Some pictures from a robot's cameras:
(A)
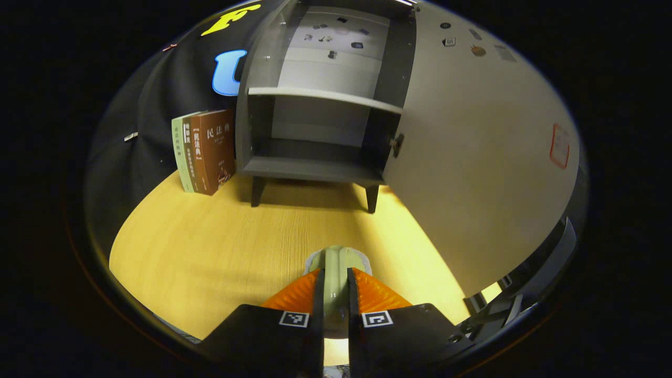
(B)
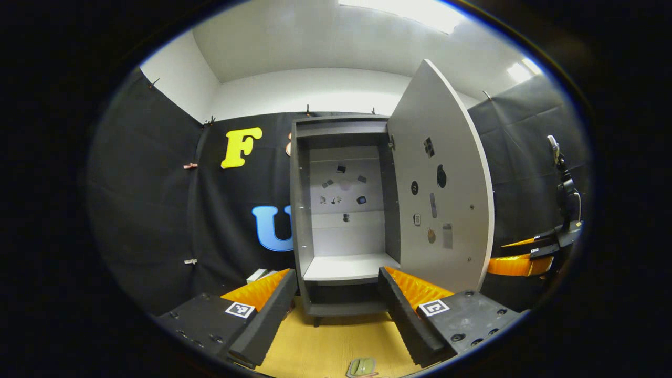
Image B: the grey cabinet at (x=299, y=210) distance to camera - 23.0 in.
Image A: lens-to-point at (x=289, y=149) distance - 18.4 in.
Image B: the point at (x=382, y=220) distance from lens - 32.0 in.
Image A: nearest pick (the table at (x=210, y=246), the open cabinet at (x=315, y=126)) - The table.
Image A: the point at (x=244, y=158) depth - 13.2 in.
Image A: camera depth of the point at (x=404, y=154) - 12.9 in.
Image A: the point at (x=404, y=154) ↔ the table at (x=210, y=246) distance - 18.2 in.
